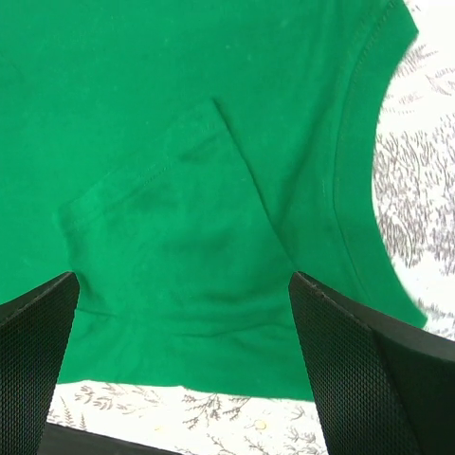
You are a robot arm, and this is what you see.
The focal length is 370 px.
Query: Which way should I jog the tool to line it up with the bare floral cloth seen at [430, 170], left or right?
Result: right
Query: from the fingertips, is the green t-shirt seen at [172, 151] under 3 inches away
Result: no
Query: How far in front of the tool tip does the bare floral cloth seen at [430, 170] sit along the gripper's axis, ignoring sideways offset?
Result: 73 millimetres
